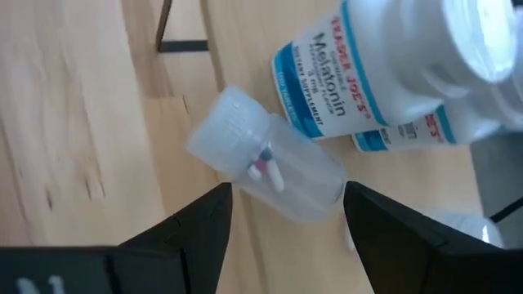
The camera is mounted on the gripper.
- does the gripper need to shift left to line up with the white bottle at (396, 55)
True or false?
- False.
